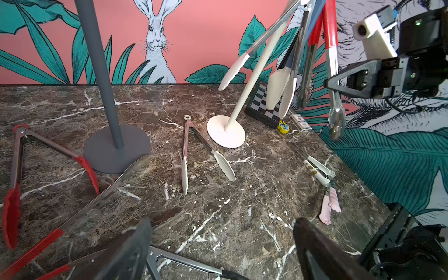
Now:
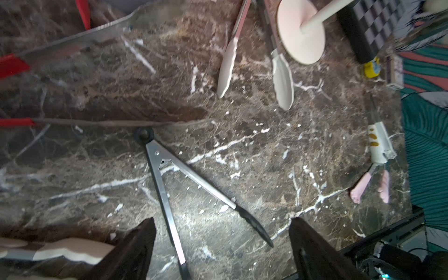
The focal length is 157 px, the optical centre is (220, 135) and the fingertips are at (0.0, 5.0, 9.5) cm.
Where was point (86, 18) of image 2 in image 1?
[97, 187]
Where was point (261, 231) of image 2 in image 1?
out of view
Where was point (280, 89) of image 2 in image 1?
[225, 170]
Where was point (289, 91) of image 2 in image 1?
[230, 168]
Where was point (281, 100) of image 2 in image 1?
[229, 176]
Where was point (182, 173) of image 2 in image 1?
[174, 263]
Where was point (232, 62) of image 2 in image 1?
[186, 170]
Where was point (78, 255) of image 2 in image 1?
out of view
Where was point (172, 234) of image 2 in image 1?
out of view
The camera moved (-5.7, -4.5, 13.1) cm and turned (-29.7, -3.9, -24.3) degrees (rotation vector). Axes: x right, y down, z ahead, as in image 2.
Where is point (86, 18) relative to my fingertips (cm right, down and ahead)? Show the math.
Match in image 1: (97, 187)
Lens distortion: small, but non-square pixels can throw off triangulation
Depth by eye ≈ 16.7 cm
Right of the camera ≈ -14.3 cm
Down from the camera ≈ -11.8 cm
From the fingertips = (right, down, depth) - fingertips = (-14.3, -11.8, 16.7) - (0.0, 5.0, 9.5) = (-14.3, -16.8, 7.2) cm
Between the fingers? no
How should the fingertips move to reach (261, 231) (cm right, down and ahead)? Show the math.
Match in image 1: out of view, so can't triangulate
Depth by eye ≈ 23.2 cm
Right of the camera ≈ 6.1 cm
Down from the camera ≈ 13.2 cm
From the fingertips = (right, down, depth) - fingertips = (6.1, 13.2, 23.2) - (0.0, 5.0, 9.5) = (6.1, 8.2, 13.7) cm
Between the fingers? no
